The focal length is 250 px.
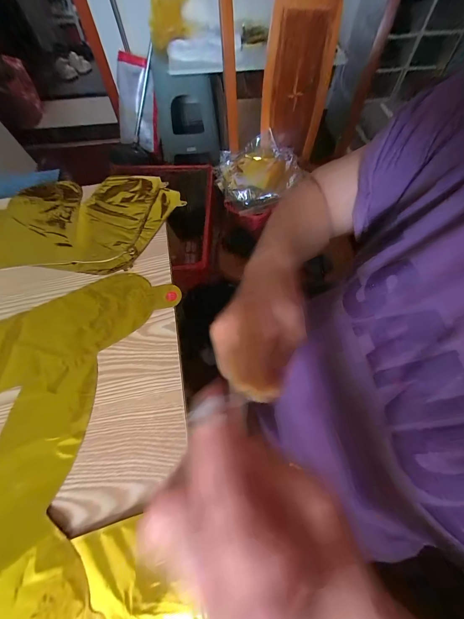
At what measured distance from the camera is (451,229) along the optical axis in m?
0.179

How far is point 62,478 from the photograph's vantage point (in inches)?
10.49

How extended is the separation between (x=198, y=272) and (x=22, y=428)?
64.8 centimetres

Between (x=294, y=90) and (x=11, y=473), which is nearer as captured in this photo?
(x=11, y=473)

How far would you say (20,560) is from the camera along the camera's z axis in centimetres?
23.5

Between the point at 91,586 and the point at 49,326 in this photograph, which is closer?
the point at 91,586

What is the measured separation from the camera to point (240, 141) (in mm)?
1339

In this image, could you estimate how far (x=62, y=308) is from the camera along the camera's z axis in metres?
0.357

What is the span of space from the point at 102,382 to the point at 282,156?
0.878 m

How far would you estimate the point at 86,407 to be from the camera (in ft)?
0.974

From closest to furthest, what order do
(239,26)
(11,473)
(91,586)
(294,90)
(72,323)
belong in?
1. (91,586)
2. (11,473)
3. (72,323)
4. (294,90)
5. (239,26)

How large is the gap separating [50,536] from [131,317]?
235 mm

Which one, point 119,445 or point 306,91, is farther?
point 306,91

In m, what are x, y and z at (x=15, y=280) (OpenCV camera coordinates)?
(-0.325, -0.044, 0.382)

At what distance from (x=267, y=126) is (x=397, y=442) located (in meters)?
0.961

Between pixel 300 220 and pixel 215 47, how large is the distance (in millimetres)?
1725

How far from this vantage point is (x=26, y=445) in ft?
0.925

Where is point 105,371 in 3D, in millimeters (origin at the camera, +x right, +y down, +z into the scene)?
(-157, 77, 316)

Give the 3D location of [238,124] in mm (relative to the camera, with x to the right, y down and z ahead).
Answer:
(33, -923, 1275)

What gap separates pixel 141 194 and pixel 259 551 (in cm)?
50.3

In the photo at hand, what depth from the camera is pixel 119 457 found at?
275mm

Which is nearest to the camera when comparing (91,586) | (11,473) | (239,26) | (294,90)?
(91,586)

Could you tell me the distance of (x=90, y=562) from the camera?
23.3 centimetres
